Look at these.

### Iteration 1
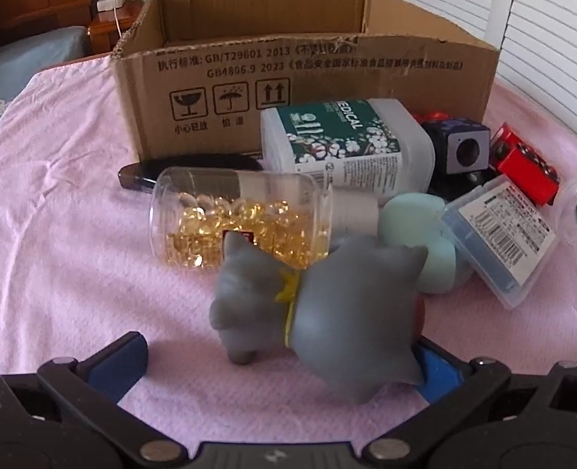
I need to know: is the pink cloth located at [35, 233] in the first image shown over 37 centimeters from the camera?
No.

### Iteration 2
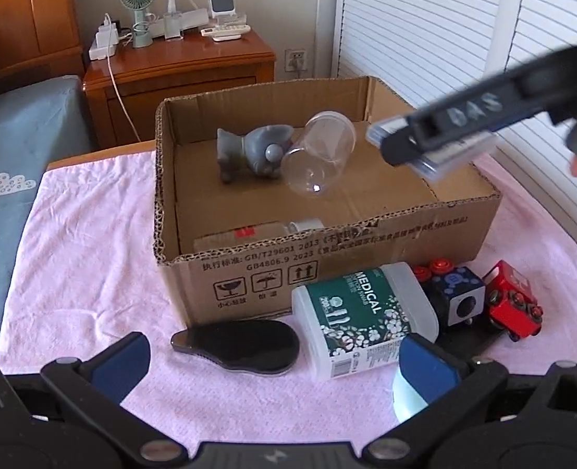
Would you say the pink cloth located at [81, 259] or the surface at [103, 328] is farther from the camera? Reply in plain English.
In terms of distance to the camera, between the pink cloth located at [81, 259] and the surface at [103, 328] the larger belongs to the pink cloth located at [81, 259].
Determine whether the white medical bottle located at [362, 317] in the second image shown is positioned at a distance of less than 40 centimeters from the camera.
Yes.
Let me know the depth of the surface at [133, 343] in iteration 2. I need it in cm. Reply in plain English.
Seen from the camera, the surface at [133, 343] in iteration 2 lies at a depth of 12.0 centimeters.

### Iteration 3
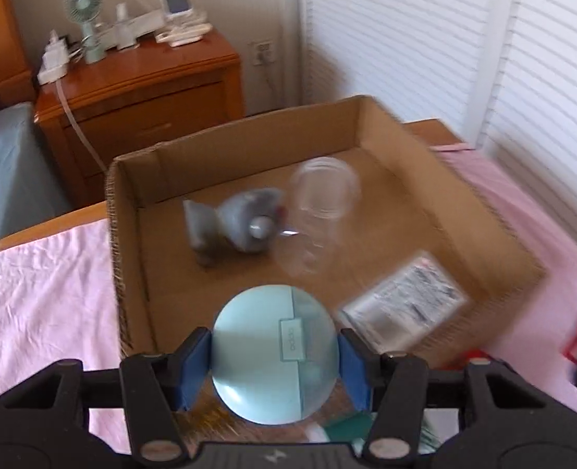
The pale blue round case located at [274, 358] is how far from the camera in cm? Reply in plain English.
Looking through the camera, the pale blue round case located at [274, 358] is about 13.1 centimeters away.
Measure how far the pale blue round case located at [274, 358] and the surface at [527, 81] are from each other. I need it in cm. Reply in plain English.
Taking depth into account, the pale blue round case located at [274, 358] and the surface at [527, 81] are 59.2 centimeters apart.
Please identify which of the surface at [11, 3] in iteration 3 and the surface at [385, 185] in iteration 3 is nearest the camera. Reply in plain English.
Between the surface at [11, 3] in iteration 3 and the surface at [385, 185] in iteration 3, the one more in the foreground is the surface at [385, 185] in iteration 3.
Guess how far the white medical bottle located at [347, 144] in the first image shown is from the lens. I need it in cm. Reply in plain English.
The depth of the white medical bottle located at [347, 144] in the first image shown is 18.5 centimeters.
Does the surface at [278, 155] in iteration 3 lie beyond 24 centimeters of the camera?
Yes.
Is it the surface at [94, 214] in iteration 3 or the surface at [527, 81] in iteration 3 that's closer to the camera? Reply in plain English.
Looking at the surface at [94, 214] in iteration 3 and the surface at [527, 81] in iteration 3, what sits nearer the lens is the surface at [94, 214] in iteration 3.
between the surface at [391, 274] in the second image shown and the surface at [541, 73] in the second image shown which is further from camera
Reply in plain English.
Of the surface at [391, 274] in the second image shown and the surface at [541, 73] in the second image shown, the one with the larger depth is the surface at [391, 274] in the second image shown.
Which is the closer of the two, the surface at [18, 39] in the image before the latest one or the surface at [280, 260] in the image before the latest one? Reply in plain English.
When the surface at [18, 39] in the image before the latest one and the surface at [280, 260] in the image before the latest one are compared by distance to the camera, the closer is the surface at [280, 260] in the image before the latest one.
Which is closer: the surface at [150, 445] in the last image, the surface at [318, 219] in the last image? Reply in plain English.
Depth-wise, of the surface at [150, 445] in the last image and the surface at [318, 219] in the last image, the nearer is the surface at [150, 445] in the last image.
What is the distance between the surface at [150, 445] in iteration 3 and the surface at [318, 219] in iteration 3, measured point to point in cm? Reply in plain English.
The real-world distance between the surface at [150, 445] in iteration 3 and the surface at [318, 219] in iteration 3 is approximately 22.2 centimeters.
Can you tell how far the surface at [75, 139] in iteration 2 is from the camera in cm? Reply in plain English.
The scene depth at the surface at [75, 139] in iteration 2 is 75.4 centimeters.
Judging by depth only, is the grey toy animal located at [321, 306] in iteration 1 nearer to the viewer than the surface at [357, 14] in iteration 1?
Yes.
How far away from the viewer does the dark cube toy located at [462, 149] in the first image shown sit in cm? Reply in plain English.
The camera sees the dark cube toy located at [462, 149] in the first image shown at a depth of 21.1 centimeters.
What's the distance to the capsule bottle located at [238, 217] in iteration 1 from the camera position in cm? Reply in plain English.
Looking through the camera, the capsule bottle located at [238, 217] in iteration 1 is about 15.9 centimeters away.
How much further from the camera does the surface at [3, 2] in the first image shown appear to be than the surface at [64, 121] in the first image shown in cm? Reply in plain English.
The extra depth of the surface at [3, 2] in the first image shown over the surface at [64, 121] in the first image shown is 43.7 centimeters.
